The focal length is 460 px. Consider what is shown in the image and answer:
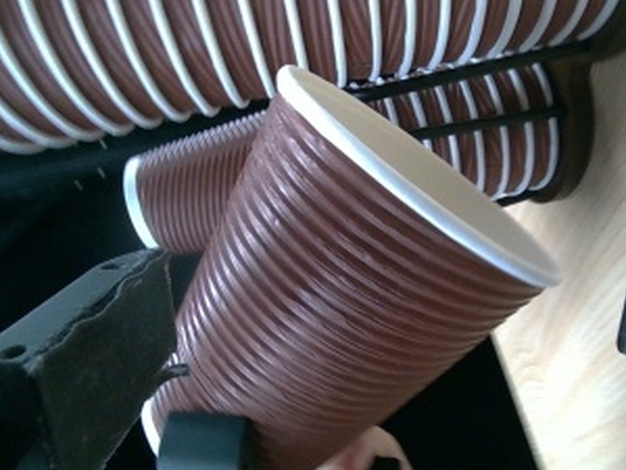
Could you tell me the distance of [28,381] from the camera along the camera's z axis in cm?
5.7

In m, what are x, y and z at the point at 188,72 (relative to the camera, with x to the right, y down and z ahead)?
(-0.047, -0.062, 0.179)

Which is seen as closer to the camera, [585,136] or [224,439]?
[224,439]

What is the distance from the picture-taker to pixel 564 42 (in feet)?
0.626

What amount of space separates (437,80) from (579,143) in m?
0.087

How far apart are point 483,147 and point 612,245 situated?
0.282 feet

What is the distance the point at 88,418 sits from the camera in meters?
0.068

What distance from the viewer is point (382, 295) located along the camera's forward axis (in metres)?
0.096

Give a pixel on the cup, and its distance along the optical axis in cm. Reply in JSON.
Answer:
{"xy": [334, 291], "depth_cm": 9.9}

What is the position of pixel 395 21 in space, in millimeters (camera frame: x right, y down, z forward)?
(31, -80, 167)

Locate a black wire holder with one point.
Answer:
(566, 124)

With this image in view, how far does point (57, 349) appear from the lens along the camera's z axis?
0.200 ft

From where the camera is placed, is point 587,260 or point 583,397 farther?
point 583,397

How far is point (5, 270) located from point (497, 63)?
142.2cm

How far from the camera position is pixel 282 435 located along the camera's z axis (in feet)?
0.410

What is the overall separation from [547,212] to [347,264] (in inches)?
9.96

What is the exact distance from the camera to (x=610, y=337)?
0.245 m

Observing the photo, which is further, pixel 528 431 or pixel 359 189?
pixel 528 431

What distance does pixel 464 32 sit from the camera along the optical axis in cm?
17.4
